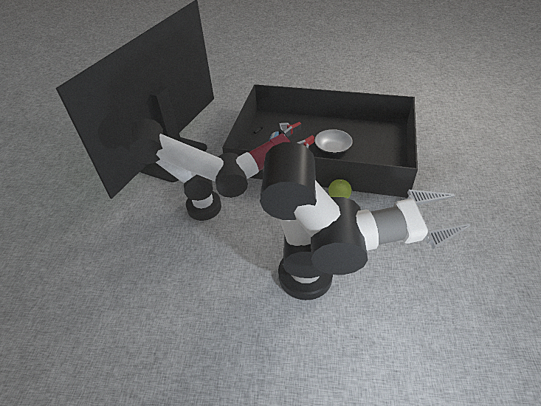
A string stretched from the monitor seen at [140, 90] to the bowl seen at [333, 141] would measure 0.7 m.
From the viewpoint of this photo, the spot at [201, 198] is 1.1 m away.
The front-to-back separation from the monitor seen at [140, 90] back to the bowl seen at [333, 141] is 0.3 m.
